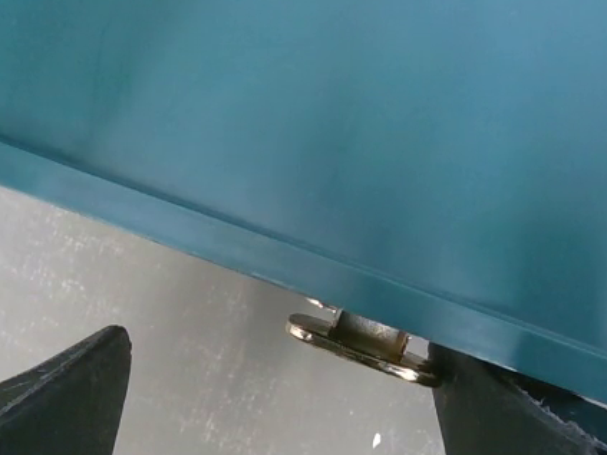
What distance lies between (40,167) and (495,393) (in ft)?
0.312

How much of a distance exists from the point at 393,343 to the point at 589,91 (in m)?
0.065

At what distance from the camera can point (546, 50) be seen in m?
0.101

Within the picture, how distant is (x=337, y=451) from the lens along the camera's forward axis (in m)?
0.258

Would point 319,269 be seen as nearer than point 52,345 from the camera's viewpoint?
Yes

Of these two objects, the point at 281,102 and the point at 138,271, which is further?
the point at 138,271

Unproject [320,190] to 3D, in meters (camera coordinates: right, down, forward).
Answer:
(0.003, -0.007, 0.105)

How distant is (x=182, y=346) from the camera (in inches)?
10.41

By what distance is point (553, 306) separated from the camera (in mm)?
99

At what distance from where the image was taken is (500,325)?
0.099 metres

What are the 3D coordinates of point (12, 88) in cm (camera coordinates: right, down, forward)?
(-5.6, -2.7, 10.8)

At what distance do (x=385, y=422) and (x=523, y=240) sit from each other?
17.9cm

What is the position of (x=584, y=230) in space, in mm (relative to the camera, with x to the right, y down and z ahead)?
(49, 1, 99)

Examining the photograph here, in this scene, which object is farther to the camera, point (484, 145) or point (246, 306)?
point (246, 306)

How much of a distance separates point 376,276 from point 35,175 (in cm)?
6.7

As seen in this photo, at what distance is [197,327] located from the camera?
26.4 cm

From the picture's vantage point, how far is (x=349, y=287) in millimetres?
103

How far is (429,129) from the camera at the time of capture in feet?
0.338

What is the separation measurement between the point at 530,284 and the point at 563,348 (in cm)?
1.2

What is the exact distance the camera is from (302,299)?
260 millimetres

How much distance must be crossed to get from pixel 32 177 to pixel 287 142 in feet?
0.162
